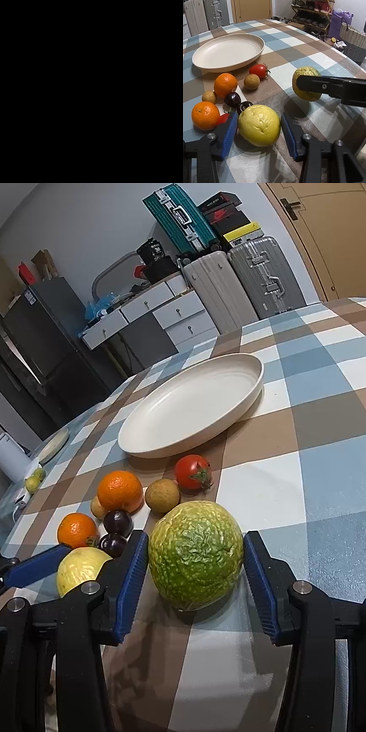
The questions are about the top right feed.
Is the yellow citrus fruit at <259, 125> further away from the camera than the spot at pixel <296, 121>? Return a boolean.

false

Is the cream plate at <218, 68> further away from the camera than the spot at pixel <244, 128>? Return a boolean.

true

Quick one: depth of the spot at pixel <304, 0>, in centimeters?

around 138.8 centimeters

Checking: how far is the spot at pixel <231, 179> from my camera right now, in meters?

around 0.100 meters

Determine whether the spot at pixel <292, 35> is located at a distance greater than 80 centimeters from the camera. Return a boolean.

false

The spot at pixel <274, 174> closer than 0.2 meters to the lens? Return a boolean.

true

